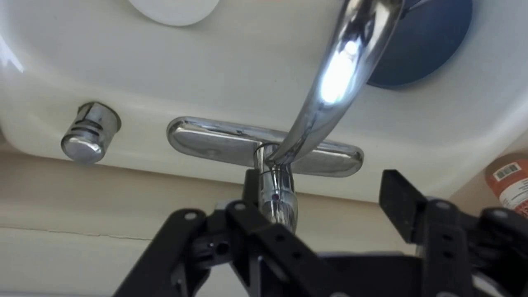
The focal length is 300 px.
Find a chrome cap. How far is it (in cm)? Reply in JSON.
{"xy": [91, 132], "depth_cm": 30.6}
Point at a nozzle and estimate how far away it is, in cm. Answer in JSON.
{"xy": [336, 84], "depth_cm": 16.2}
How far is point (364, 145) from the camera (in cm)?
38.9
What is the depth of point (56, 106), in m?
0.329
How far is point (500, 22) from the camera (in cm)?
39.4
